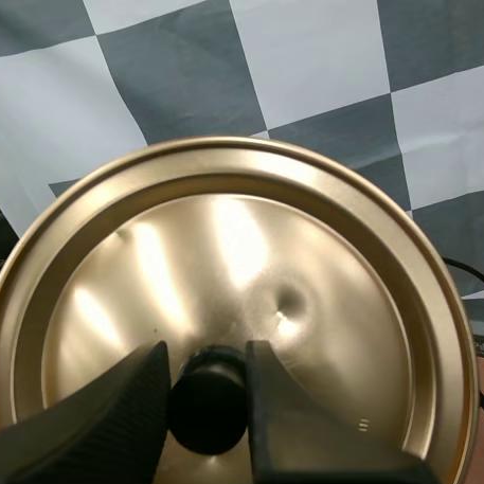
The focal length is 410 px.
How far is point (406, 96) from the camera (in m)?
0.501
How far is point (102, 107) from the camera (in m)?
0.505
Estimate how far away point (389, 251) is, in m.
0.147
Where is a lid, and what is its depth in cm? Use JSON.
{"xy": [198, 243], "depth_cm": 15.5}
